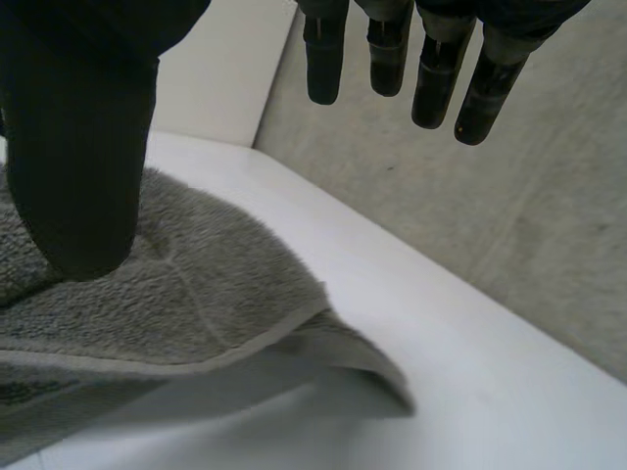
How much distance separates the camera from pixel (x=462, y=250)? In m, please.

Approx. 0.586m.

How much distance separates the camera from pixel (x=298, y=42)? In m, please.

Approx. 0.807m.

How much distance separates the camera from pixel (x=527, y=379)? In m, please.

Approx. 0.373m.

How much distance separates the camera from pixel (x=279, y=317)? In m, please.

Approx. 0.207m.

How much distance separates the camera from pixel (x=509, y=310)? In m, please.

Approx. 0.541m.

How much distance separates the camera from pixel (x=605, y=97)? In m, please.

Approx. 0.465m.

